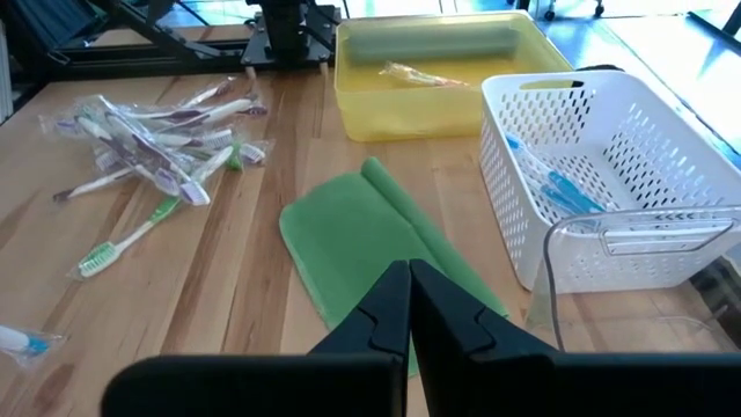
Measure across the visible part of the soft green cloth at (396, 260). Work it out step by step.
Actual size ≈ 11.7 cm
Endpoints: (325, 321), (436, 227)
Size in pixels = √((436 − 325)² + (321 − 227)²) = 145 px
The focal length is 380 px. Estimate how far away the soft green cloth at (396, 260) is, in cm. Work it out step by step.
Distance = focal length × actual size / size in pixels = 380 × 11.7 / 145 = 30.7 cm
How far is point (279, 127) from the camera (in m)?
0.45
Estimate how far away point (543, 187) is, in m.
0.34
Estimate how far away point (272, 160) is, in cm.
40.9
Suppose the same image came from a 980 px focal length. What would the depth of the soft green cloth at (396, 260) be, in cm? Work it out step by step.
Distance = focal length × actual size / size in pixels = 980 × 11.7 / 145 = 79.1 cm
